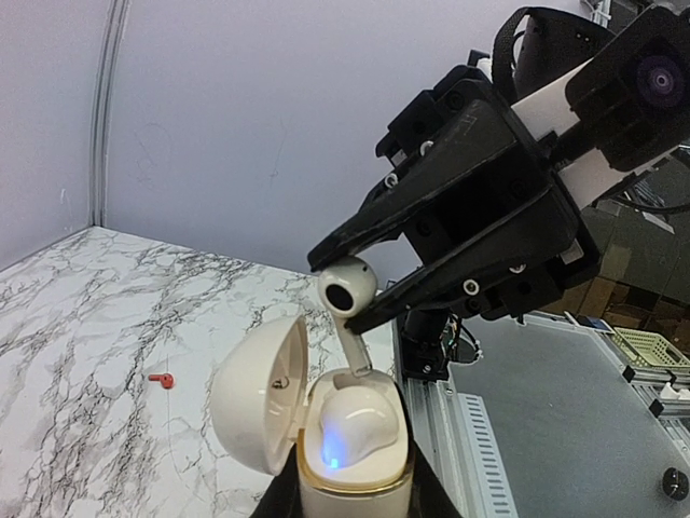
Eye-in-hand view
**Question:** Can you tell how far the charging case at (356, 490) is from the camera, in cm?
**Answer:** approx. 6.2 cm

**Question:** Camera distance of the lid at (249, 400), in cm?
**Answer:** approx. 6.9 cm

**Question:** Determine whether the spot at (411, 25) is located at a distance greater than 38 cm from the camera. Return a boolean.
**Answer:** true

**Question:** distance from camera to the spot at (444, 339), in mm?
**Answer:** approx. 576 mm

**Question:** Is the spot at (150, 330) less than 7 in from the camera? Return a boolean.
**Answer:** false

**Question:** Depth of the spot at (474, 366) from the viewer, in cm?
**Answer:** approx. 53.8 cm

